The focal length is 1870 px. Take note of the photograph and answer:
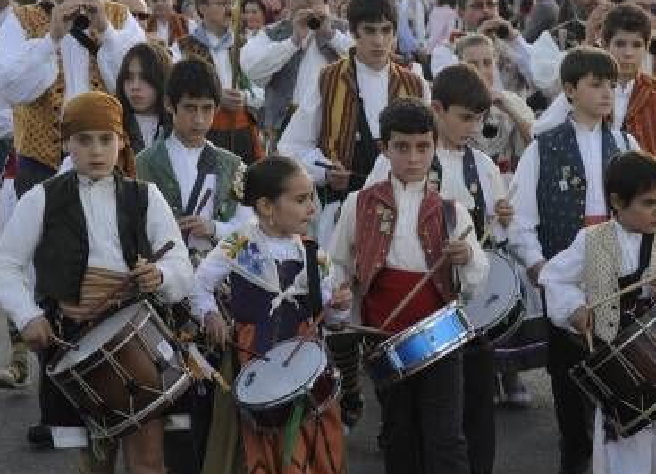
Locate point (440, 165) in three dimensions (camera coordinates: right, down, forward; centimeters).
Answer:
(43, -28, 719)

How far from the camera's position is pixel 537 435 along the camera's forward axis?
8.24 meters

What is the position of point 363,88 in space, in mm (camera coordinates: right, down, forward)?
(153, -634, 7986)

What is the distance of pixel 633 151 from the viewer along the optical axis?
673 centimetres

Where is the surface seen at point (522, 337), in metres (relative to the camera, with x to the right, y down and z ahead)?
(0.80, 0.41, 7.71)

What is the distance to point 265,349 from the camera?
6.20 meters

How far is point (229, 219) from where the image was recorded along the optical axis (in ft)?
23.3

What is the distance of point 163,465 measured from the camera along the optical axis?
20.4 ft

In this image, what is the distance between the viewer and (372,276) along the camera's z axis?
648 centimetres

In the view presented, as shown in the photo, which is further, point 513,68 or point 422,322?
point 513,68

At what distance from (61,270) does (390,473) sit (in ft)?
4.54

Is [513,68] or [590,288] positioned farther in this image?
[513,68]

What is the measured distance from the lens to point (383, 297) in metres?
6.50

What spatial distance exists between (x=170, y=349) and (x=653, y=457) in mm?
1744

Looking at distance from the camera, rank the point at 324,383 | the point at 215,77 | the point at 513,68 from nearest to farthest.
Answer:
the point at 324,383, the point at 215,77, the point at 513,68

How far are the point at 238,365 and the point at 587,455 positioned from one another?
1698mm

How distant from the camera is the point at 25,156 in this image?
26.3ft

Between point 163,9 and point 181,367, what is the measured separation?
301 inches

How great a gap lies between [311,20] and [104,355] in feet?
12.1

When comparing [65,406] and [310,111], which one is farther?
[310,111]

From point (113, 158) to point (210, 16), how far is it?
4.76 meters

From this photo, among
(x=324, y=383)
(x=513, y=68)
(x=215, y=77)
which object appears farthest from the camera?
(x=513, y=68)

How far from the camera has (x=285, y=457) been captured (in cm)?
611
